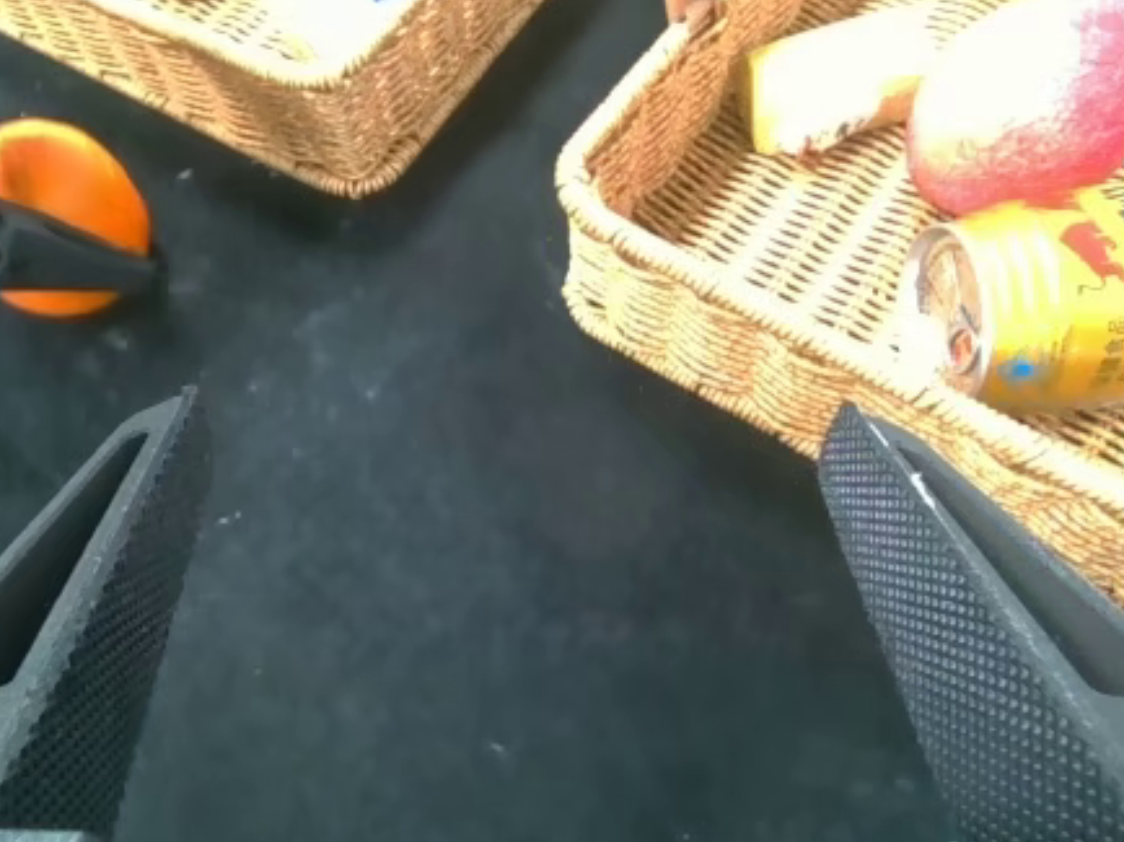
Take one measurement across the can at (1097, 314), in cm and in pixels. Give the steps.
Actual size ≈ 6.1 cm
Edge pixels: (1086, 190), (1105, 401)
Apparent size = sqrt((1105 - 1086)^2 + (401 - 190)^2) = 212 px
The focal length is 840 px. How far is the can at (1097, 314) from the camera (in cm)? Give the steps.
Depth = focal length * actual size / apparent size = 840 * 6.1 / 212 = 24.2 cm
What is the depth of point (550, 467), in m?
0.305
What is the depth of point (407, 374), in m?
0.330
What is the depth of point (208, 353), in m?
0.350
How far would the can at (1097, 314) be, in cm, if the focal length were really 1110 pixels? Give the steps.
Depth = focal length * actual size / apparent size = 1110 * 6.1 / 212 = 31.9 cm
